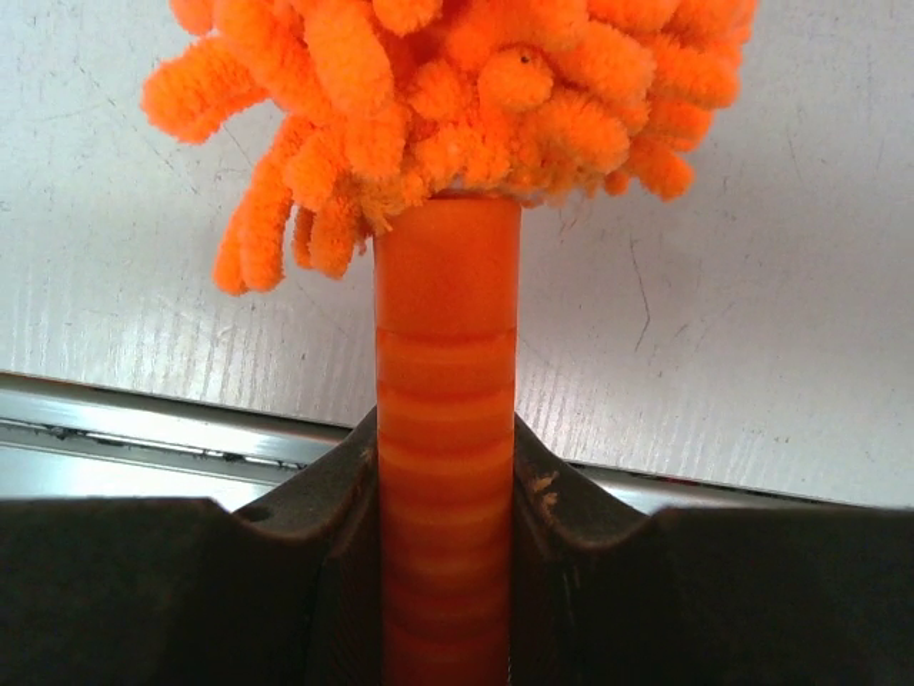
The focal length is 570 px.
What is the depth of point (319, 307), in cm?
18.3
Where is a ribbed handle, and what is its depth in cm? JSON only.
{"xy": [446, 263], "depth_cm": 8.7}
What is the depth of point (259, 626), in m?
0.044
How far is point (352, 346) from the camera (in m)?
0.186
